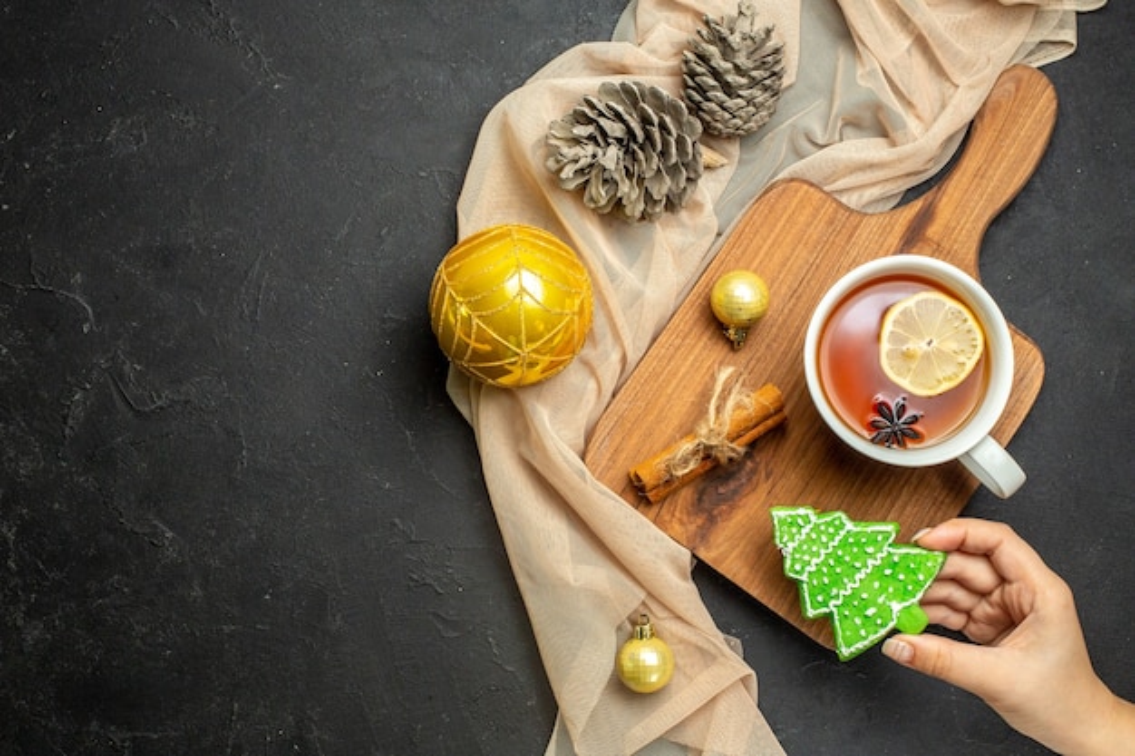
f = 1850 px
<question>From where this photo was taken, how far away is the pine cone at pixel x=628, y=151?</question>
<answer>It's roughly 88.0 cm from the lens.</answer>
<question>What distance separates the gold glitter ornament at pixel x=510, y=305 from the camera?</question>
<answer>I'd estimate 83.7 cm.</answer>
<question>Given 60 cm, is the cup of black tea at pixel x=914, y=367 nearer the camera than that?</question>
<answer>No.</answer>
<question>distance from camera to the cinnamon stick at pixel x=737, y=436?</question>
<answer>Approximately 87.9 cm.</answer>
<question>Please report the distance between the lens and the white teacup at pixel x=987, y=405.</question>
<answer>85.3 cm from the camera.</answer>
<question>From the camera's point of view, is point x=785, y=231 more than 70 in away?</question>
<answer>No.</answer>
